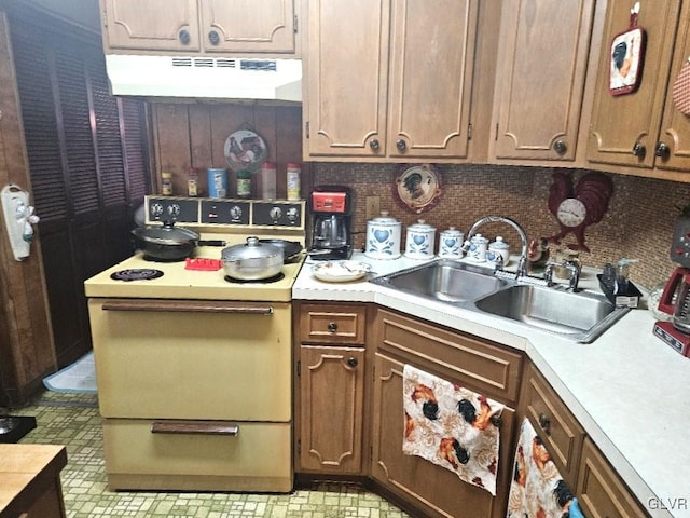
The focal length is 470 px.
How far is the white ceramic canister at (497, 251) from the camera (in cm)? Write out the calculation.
Edges: (497, 236), (505, 266)
Actual size ≈ 13.6 cm
Apparent size = √((505 − 497)² + (266 − 236)²) = 31 px
Distance = focal length × actual size / apparent size = 470 × 13.6 / 31 = 206.2 cm
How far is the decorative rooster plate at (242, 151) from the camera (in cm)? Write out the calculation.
Edges: (223, 151), (267, 151)
Actual size ≈ 21.3 cm
Apparent size = 267 − 223 = 44 px
Distance = focal length × actual size / apparent size = 470 × 21.3 / 44 = 227.5 cm
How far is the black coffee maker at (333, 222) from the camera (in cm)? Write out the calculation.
Edges: (330, 185), (330, 259)
Actual size ≈ 34.2 cm
Apparent size = 259 − 185 = 74 px
Distance = focal length × actual size / apparent size = 470 × 34.2 / 74 = 217.2 cm
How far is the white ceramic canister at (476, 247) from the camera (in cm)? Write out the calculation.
Edges: (478, 233), (478, 262)
Actual size ≈ 13.1 cm
Apparent size = 262 − 233 = 29 px
Distance = focal length × actual size / apparent size = 470 × 13.1 / 29 = 212.3 cm
